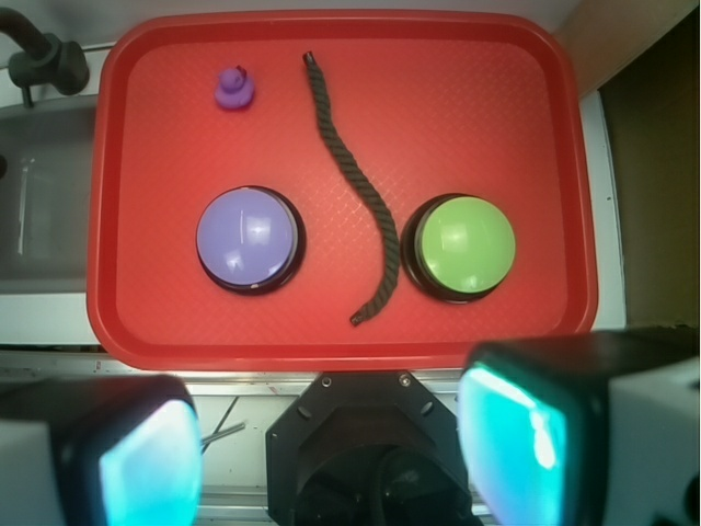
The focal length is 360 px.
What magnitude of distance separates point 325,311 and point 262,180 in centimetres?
12.5

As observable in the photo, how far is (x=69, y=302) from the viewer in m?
0.330

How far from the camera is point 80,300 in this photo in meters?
0.329

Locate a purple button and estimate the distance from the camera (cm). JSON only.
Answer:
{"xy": [249, 238], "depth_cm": 28.1}

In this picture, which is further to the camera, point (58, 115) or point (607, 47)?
point (58, 115)

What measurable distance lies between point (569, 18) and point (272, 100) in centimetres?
28.2

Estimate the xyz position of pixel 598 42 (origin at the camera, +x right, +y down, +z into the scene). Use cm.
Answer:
(22.4, -19.1, 27.6)

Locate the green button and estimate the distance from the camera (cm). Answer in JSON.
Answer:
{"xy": [462, 244], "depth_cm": 28.0}

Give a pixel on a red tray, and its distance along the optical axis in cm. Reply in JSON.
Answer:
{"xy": [527, 110], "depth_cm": 31.7}

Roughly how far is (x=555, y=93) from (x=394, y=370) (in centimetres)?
28.8

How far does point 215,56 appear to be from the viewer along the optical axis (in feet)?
1.039

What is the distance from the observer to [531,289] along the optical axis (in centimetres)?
30.7

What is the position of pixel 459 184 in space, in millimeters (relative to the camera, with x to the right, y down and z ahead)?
(110, -72, 310)

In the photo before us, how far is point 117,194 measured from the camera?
0.314 m

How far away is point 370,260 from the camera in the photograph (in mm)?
307

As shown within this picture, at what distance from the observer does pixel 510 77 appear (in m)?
0.319

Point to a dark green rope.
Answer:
[358,181]

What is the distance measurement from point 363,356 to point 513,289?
0.141 meters

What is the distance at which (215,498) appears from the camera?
0.309 metres
